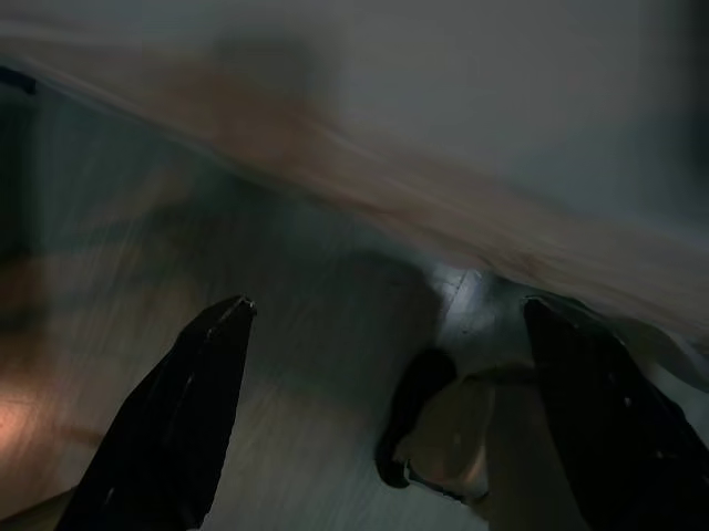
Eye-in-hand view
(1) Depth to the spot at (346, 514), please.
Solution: 60.7 centimetres from the camera.
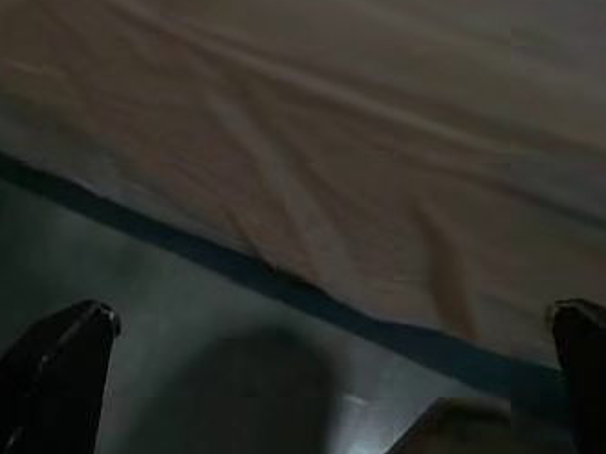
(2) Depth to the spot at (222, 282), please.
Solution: 58.6 centimetres from the camera.
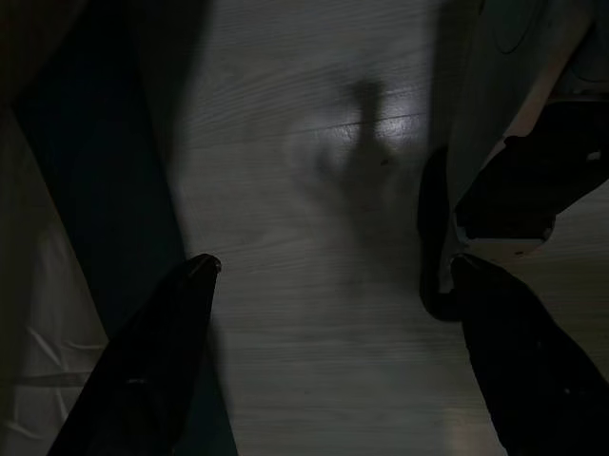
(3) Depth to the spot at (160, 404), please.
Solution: 7.1 centimetres from the camera.
